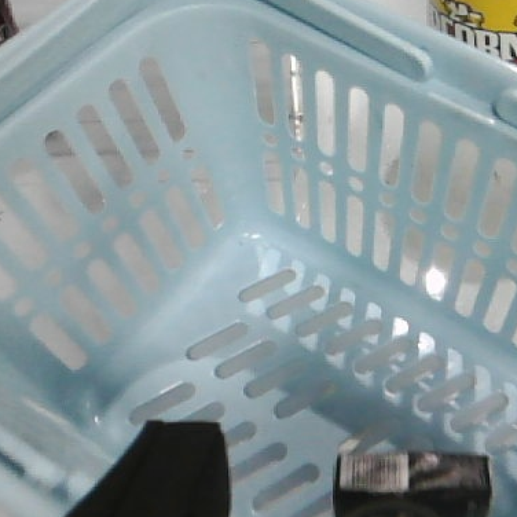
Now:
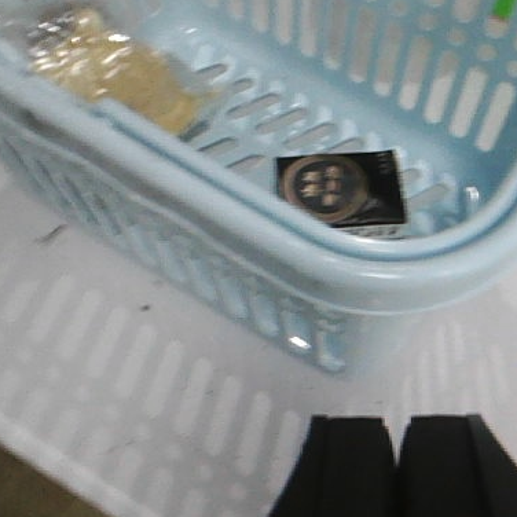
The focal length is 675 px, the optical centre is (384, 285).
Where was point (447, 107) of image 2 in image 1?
out of view
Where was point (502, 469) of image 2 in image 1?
on the gripper
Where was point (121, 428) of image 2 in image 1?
out of view
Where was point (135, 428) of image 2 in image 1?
out of view
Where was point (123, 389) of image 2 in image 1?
out of view
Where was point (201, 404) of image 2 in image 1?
out of view
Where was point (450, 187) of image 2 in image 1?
out of view
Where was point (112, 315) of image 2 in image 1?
out of view
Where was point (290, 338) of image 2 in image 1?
out of view
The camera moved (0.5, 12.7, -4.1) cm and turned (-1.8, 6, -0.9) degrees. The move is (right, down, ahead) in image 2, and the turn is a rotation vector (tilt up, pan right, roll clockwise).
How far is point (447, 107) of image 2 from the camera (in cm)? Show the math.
Match in image 1: out of view, so can't triangulate
Depth by eye ≈ 41.7 cm
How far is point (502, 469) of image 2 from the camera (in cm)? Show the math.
Match in image 1: it moves with the camera, so can't triangulate
Depth by eye ≈ 9.4 cm
